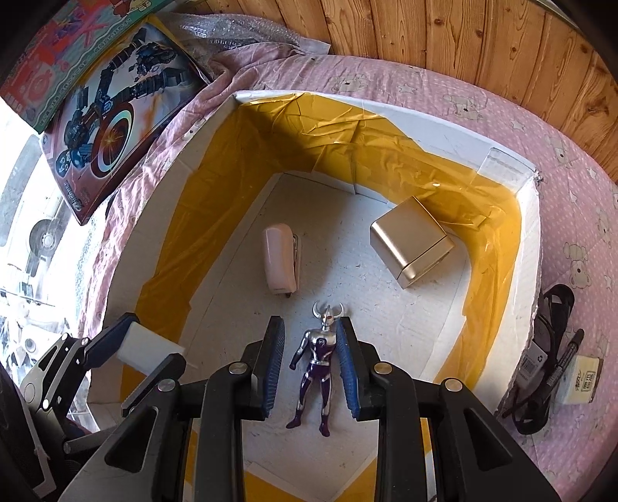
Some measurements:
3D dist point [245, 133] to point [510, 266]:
222 mm
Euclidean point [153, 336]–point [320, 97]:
195 mm
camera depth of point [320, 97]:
126 mm
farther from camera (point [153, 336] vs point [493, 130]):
point [493, 130]
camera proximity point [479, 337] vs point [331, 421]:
point [479, 337]
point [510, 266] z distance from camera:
98 mm
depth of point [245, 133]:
183 mm
